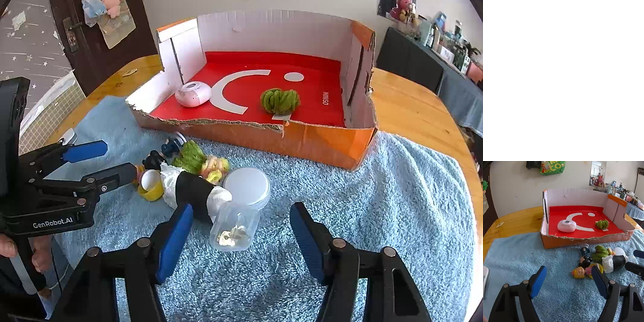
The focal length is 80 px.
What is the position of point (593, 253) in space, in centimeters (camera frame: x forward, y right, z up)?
(16.4, 6.8, -2.8)

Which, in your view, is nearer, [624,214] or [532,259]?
[532,259]

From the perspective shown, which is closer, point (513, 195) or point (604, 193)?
point (604, 193)

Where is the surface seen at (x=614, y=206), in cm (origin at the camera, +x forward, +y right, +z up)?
(24.2, 21.2, 15.1)

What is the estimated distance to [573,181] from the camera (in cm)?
94.3

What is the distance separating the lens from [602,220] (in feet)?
0.712

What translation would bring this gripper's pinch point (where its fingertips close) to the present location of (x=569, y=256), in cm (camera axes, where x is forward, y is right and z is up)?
(3.3, 0.4, 1.2)

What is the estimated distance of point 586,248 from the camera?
0.509 ft

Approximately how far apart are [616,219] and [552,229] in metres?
0.259

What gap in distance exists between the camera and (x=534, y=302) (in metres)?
0.093

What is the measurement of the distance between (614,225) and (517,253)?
1.123ft

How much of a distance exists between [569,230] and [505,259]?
190mm

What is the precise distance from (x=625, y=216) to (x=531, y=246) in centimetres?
58.4

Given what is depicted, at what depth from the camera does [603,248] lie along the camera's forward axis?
0.143 metres

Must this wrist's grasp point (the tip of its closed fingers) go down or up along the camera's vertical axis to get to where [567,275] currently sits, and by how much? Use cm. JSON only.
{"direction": "down", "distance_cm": 2.0}

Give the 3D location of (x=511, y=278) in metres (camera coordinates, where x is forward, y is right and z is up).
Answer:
(0.120, -0.114, -0.077)

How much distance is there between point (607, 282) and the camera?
0.064 meters

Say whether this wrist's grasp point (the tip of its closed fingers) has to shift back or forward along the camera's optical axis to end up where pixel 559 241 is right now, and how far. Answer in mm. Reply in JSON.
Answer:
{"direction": "forward", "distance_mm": 24}

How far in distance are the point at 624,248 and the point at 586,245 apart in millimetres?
130

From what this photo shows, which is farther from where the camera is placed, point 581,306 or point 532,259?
point 532,259

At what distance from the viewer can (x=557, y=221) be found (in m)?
0.259

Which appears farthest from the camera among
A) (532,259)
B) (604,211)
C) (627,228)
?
(604,211)

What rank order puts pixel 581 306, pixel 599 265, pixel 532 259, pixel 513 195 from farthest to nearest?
pixel 513 195, pixel 532 259, pixel 599 265, pixel 581 306

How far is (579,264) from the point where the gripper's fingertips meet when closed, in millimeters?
24

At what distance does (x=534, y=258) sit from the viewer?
0.514 feet

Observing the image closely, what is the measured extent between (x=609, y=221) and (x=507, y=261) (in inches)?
14.94

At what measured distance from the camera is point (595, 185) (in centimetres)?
99.5
